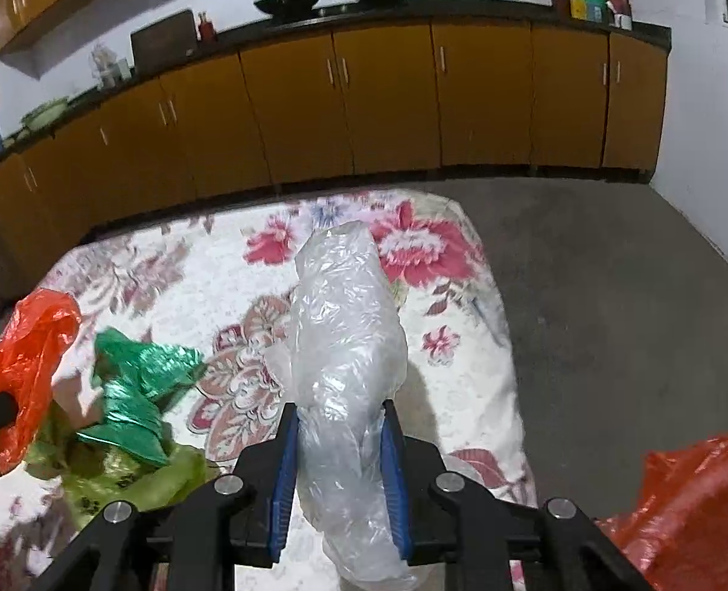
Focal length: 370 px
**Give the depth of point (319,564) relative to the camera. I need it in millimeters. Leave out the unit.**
132

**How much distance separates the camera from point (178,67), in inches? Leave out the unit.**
47.4

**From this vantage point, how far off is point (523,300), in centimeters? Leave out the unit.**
96.8

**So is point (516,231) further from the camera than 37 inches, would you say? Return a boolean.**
True

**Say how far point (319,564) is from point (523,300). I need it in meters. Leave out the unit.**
0.961

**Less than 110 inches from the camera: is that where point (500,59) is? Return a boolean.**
True

